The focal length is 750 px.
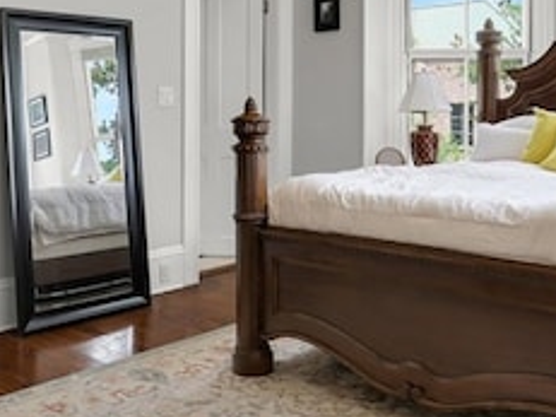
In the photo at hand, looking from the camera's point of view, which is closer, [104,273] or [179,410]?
[179,410]

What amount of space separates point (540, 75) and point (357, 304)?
236cm

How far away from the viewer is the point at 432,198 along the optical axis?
8.50 feet

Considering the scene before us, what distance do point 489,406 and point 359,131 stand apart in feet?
9.02

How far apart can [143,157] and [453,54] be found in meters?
2.20

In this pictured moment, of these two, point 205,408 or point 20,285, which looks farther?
point 20,285

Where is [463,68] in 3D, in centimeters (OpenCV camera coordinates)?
(125, -96, 501)

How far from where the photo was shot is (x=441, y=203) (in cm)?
254

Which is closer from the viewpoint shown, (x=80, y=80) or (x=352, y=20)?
(x=80, y=80)

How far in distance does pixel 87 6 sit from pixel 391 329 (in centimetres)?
251

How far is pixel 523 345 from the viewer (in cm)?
239

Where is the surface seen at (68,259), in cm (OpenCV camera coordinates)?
(-111, 26, 401)

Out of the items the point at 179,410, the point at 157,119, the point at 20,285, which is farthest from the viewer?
the point at 157,119

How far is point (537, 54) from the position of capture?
4.82 m

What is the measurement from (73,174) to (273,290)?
1.53 m

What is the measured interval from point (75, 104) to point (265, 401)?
2.02 meters

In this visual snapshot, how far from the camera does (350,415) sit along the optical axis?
2770 millimetres

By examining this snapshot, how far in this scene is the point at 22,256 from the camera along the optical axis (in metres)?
3.80

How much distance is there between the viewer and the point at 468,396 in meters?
2.52

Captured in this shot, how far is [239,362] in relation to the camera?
3.15m

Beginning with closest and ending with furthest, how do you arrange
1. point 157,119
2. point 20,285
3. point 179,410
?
point 179,410
point 20,285
point 157,119

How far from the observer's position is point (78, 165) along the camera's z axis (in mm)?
4074

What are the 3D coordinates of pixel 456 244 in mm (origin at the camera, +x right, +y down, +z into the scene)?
(582, 108, 2498)
